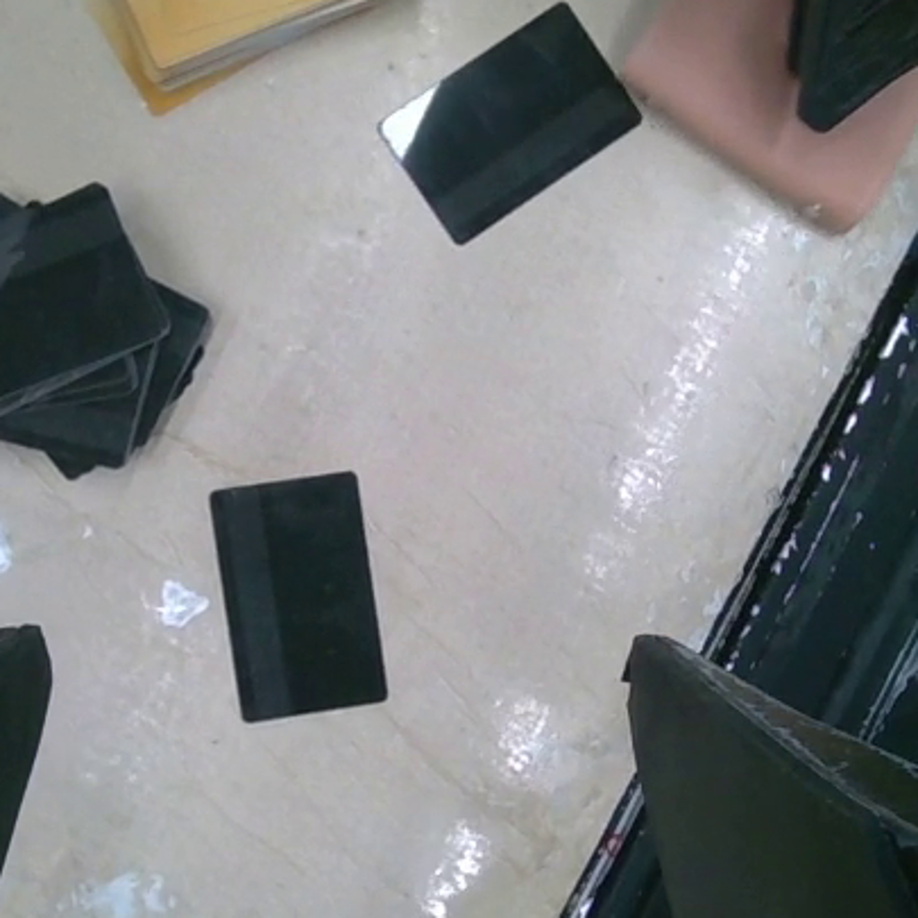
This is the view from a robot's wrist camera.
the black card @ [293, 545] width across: 0.052 m
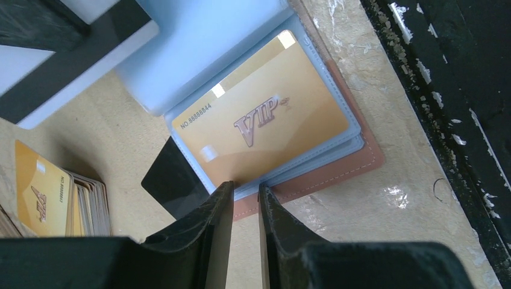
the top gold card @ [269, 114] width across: 0.054 m
